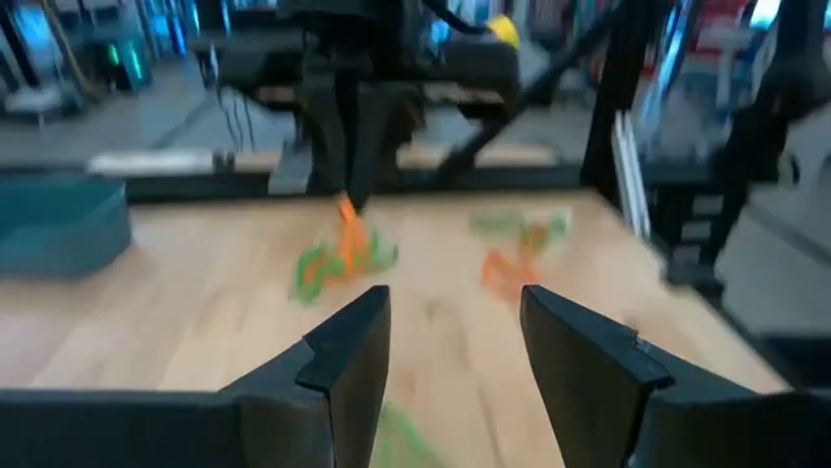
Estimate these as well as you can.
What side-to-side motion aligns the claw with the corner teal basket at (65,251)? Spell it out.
left by thirty-four centimetres
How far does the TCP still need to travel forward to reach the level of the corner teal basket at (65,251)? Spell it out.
twenty-six centimetres
